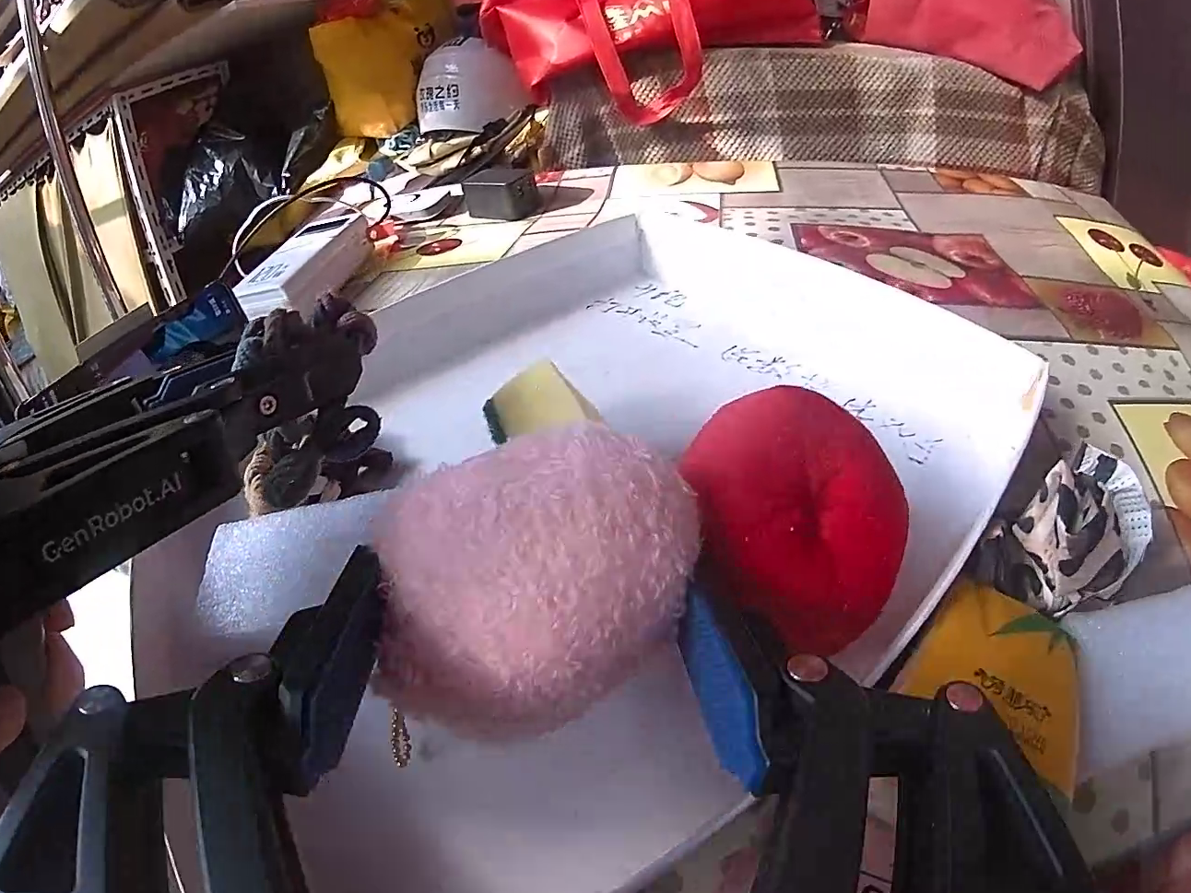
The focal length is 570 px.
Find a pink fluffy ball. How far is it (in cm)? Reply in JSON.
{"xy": [537, 565], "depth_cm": 9.5}
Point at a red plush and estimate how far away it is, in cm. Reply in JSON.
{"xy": [804, 511], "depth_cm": 11.6}
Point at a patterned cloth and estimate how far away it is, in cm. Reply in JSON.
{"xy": [850, 103], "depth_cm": 50.1}
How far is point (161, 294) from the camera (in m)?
0.923
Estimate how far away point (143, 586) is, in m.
0.150
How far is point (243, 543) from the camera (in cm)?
17.9
